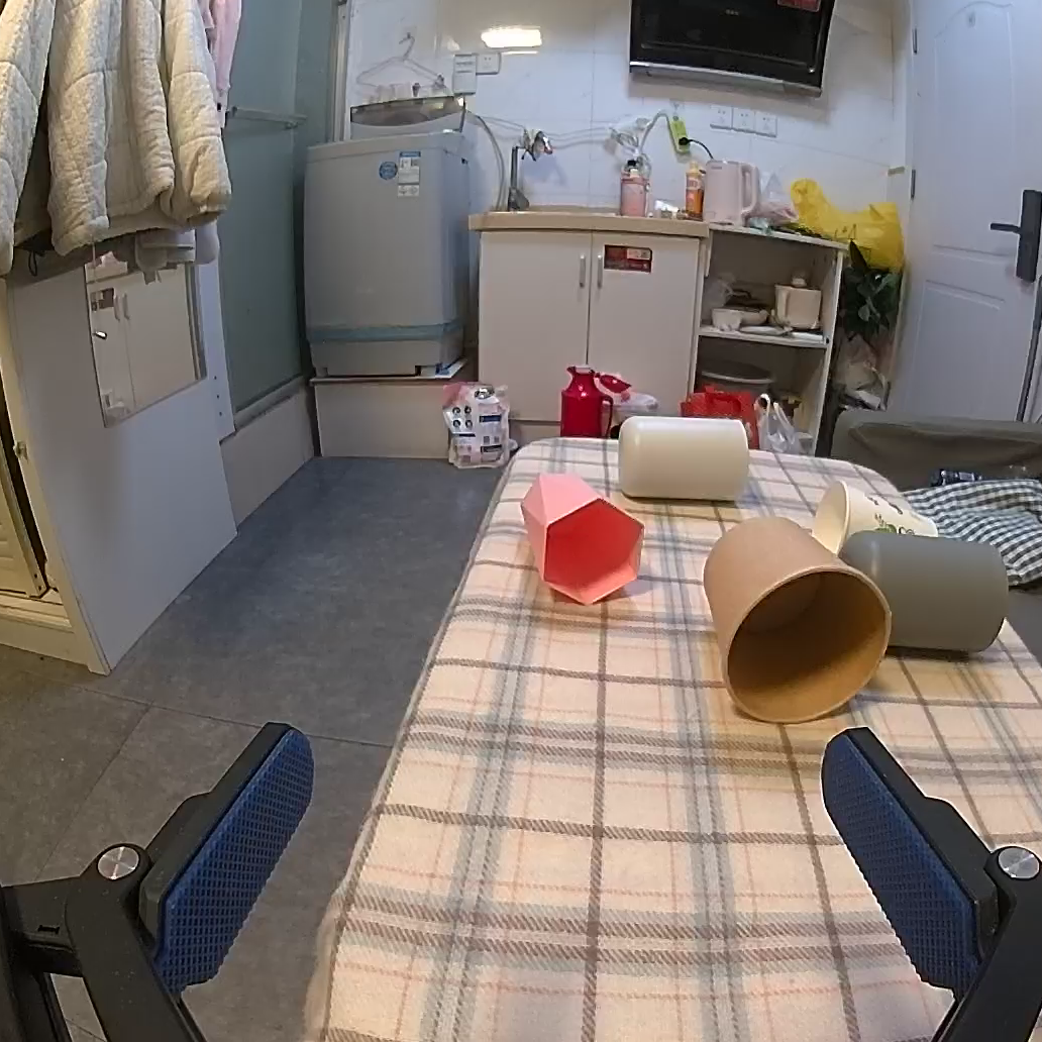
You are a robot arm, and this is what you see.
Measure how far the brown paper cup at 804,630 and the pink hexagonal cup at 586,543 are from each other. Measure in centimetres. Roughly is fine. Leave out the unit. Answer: 14
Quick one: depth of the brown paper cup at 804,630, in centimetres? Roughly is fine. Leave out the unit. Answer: 35
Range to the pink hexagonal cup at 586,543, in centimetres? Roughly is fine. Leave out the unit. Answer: 38
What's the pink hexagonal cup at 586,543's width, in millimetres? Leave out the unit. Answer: 85
